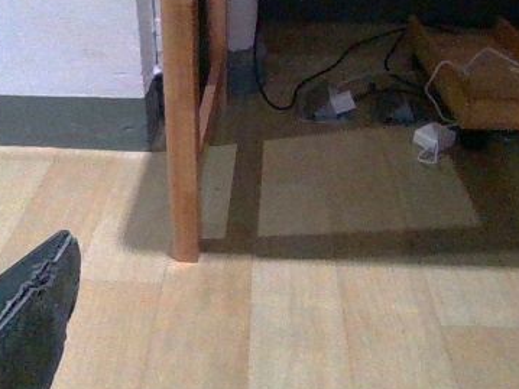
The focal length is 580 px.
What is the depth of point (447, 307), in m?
0.748
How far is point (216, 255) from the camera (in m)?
0.827
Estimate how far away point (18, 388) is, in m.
0.081
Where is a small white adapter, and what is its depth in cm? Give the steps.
Location: (434, 136)
Opposite edges: (415, 143), (453, 143)
Apparent size = 453 - 415 = 38 px
Physical size ≈ 7.1 cm
Distance from the camera = focal length * physical size / apparent size = 580 * 7.1 / 38 = 108.4 cm
